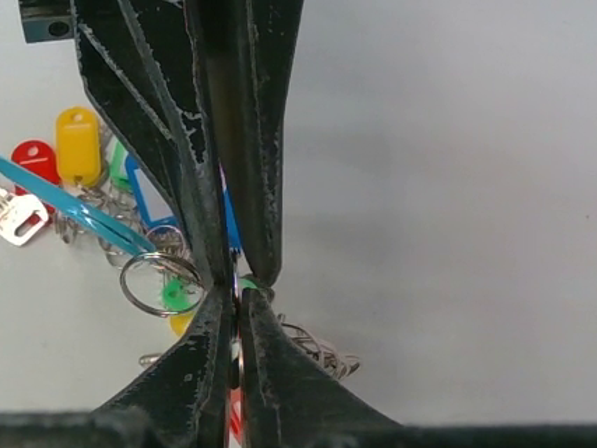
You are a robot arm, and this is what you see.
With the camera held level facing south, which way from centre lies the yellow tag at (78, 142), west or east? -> east
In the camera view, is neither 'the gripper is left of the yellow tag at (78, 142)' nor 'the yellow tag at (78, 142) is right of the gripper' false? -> no
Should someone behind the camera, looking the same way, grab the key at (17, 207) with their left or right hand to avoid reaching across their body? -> left
